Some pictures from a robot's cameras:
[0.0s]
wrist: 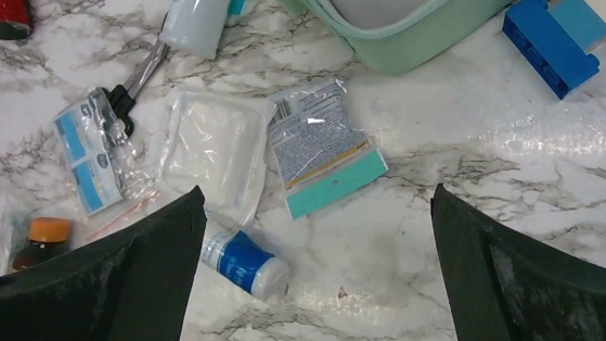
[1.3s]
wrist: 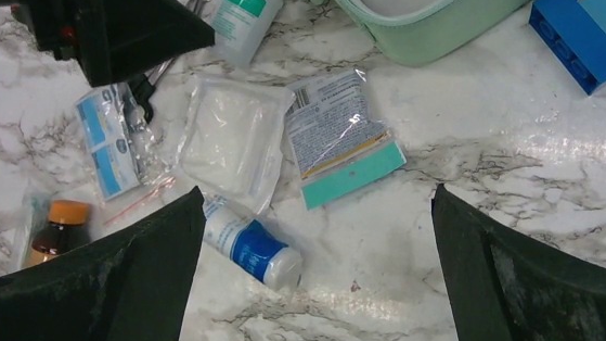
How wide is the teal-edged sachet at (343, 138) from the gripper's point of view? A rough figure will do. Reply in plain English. From the image, the width of the teal-edged sachet at (343, 138) is estimated at 67 millimeters.
